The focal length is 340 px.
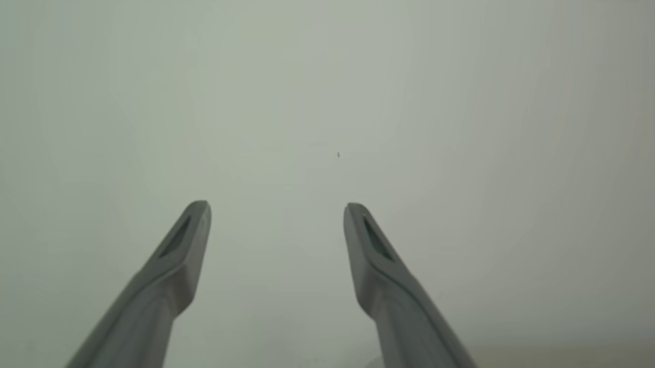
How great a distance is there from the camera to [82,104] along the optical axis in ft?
1.742

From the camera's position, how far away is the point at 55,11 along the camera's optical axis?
0.503 m

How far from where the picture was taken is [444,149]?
572 mm

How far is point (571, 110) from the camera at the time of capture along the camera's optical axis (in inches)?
22.26

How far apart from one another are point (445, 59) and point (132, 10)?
499 millimetres

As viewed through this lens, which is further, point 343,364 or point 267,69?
point 343,364

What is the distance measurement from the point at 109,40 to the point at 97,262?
39.6cm

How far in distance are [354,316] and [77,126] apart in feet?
1.944

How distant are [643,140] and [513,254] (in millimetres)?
262

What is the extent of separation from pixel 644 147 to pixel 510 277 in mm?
286

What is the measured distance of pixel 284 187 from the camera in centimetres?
57.3

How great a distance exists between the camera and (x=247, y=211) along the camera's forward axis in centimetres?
57.7

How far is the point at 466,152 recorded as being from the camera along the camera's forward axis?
1.883ft

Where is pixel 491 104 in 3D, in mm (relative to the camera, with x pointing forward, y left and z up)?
(561, -248, 123)

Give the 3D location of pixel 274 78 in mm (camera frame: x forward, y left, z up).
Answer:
(542, 88, 168)

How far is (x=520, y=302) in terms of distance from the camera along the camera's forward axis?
626 millimetres

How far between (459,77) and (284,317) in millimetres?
498

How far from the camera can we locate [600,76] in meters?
0.556

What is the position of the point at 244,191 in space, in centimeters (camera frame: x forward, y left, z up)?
(57.1, 14.4, -1.3)

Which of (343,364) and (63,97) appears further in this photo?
(343,364)
